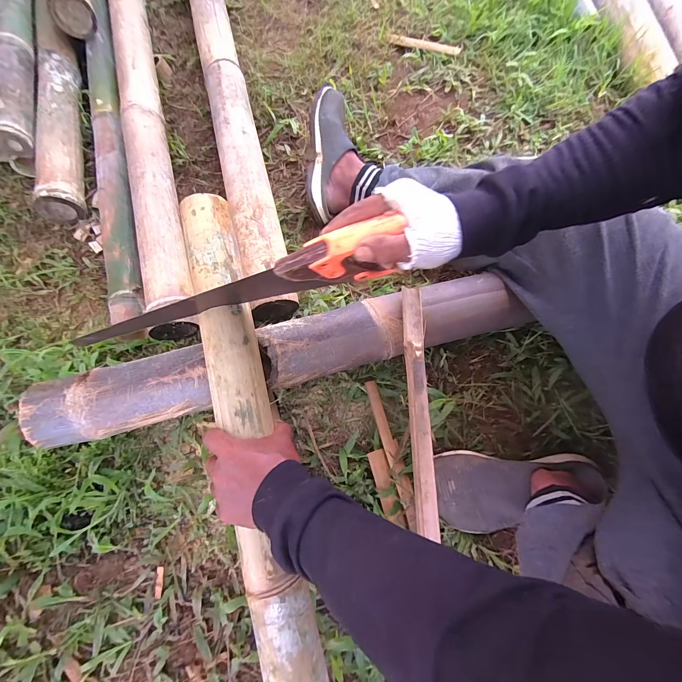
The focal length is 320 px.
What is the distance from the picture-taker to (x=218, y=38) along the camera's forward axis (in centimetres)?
74.9

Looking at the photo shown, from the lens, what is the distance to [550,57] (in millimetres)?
737

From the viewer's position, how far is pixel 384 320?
1.518 feet

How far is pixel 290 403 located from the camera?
55.9 cm

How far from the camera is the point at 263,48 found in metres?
0.86

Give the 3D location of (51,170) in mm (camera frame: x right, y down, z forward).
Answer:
(-622, -366, 679)

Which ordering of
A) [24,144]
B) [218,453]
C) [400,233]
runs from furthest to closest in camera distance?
[24,144] → [218,453] → [400,233]

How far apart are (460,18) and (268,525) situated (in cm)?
118.8

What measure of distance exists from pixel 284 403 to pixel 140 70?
81.4cm

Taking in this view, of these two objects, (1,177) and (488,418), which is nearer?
(488,418)

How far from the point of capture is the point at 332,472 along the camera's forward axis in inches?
20.58

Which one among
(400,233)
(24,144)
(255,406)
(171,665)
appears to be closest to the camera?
(400,233)

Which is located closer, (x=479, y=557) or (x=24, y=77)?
(x=479, y=557)

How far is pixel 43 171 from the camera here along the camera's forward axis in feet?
2.22

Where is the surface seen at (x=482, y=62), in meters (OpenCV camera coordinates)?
(0.349, -0.687, 0.780)

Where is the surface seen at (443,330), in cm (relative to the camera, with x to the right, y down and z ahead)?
(15.7, -1.6, 48.4)

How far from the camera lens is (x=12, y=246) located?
28.22 inches

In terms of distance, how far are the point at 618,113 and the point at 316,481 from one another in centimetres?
43.7

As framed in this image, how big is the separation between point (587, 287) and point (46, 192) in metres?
0.97

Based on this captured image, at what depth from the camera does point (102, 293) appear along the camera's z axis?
662 millimetres

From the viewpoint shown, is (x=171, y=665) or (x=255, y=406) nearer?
(x=255, y=406)

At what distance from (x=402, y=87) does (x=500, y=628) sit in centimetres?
100.0

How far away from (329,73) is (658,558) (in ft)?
3.48
